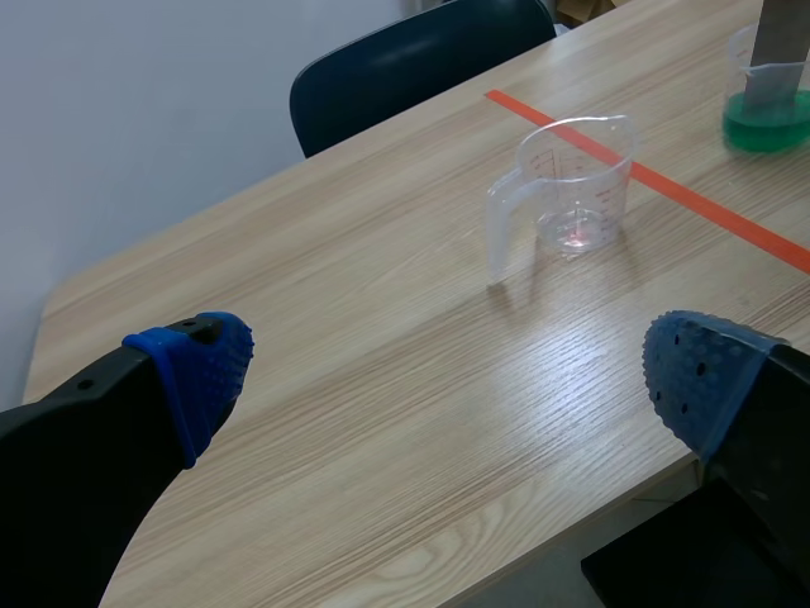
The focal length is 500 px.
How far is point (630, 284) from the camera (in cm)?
39.0
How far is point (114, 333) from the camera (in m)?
0.547
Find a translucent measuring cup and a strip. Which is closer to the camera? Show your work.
Translucent measuring cup: pixel (577, 145), depth ≈ 42.2 cm
Strip: pixel (768, 241), depth ≈ 37.9 cm
Comparison: 37.9 < 42.2
Closer to the camera: strip
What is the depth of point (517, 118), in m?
0.616
